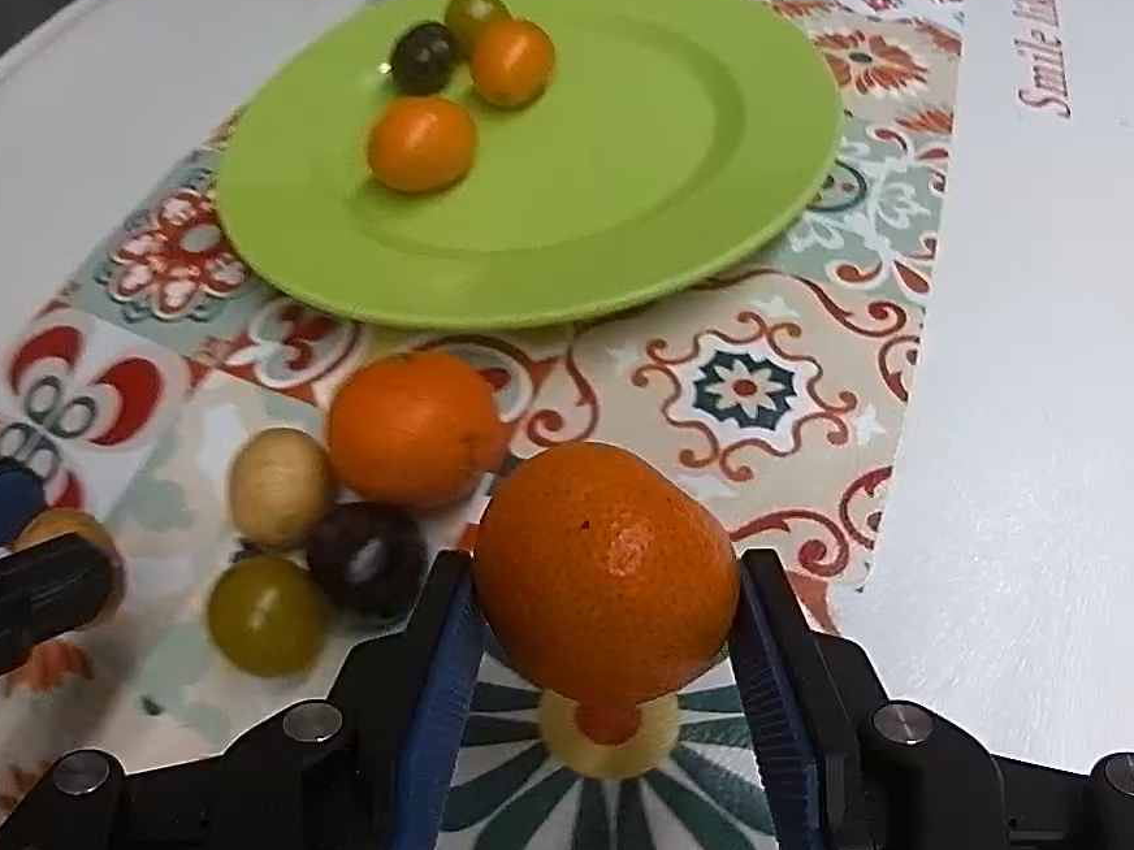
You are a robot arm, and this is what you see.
With +z pointing forward from the camera, does the tan round fruit at column 280, row 484 have the greater z coordinate compared with the orange at column 605, row 577?
1. yes
2. no
=> 1.
Would you be wrong to say the tan round fruit at column 280, row 484 is in neither the centre nor the right of the picture?
1. yes
2. no
=> 2.
If something is placed just left of the orange at column 605, row 577 in the picture, is it on the side of the orange at column 605, row 577 that faces the tan round fruit at column 280, row 484?
1. no
2. yes
=> 2.
